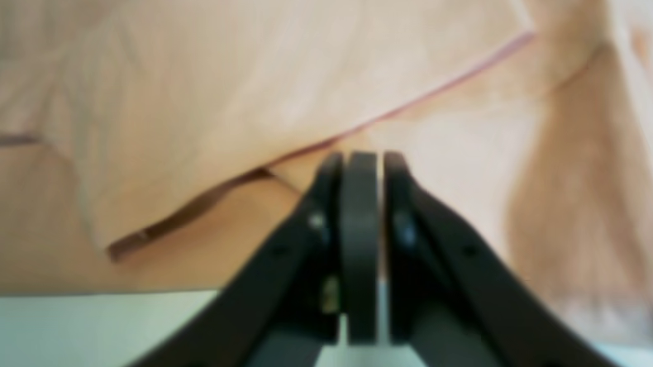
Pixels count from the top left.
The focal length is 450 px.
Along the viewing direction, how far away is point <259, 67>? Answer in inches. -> around 6.7 inches
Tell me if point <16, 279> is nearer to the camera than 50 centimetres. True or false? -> true
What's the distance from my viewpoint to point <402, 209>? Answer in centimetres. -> around 9.2 centimetres
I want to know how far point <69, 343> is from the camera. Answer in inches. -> around 7.3 inches
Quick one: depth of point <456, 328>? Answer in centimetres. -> around 7.3 centimetres
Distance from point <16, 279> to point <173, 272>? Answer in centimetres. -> around 7.8 centimetres
